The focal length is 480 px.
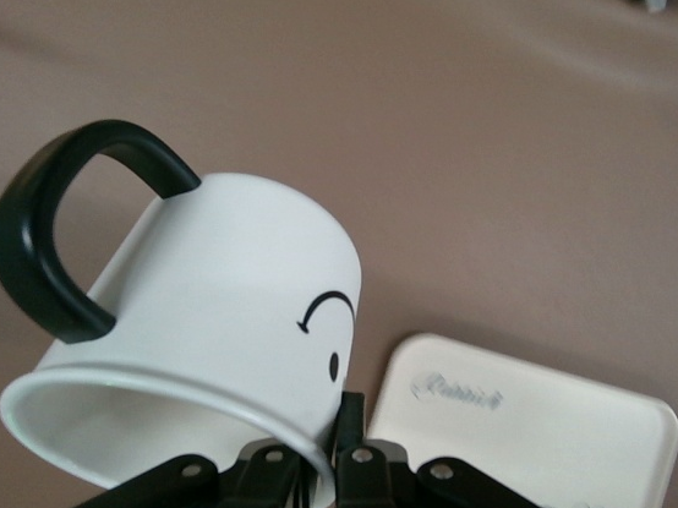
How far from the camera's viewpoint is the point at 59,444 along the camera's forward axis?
0.505 ft

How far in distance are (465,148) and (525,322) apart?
0.176 metres

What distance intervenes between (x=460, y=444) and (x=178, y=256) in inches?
15.33

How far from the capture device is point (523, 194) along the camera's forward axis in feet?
1.462

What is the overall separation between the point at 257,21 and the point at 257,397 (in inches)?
15.33

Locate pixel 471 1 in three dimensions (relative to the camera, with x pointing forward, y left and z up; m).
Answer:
(0.438, -0.124, 0.236)

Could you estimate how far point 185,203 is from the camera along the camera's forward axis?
0.488 feet

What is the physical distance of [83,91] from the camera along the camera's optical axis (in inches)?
16.12

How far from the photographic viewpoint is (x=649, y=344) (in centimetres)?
46.0

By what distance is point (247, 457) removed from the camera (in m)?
0.122

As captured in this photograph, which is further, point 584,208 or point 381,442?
point 584,208

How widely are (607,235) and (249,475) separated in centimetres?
45.2

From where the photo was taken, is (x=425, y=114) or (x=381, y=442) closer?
(x=381, y=442)

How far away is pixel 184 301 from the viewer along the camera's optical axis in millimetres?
126

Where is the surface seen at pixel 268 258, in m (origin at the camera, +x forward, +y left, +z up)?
(0.142, 0.021, -0.001)

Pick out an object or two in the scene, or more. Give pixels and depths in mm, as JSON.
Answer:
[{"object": "cup", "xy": [229, 307], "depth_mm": 129}]

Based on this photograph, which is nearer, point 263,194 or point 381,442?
point 381,442

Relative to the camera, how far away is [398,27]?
432 mm
